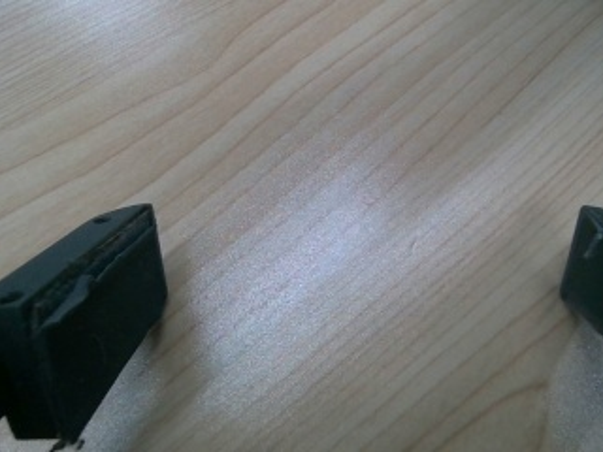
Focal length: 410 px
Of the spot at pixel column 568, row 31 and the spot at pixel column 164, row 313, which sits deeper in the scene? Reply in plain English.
Out of the spot at pixel column 568, row 31 and the spot at pixel column 164, row 313, the one further from the camera is the spot at pixel column 568, row 31.
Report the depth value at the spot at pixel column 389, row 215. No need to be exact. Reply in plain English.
Relative to the camera, the spot at pixel column 389, row 215 sits at a depth of 10cm.
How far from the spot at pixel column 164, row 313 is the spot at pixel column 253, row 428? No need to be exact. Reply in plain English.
The spot at pixel column 253, row 428 and the spot at pixel column 164, row 313 are 3cm apart.
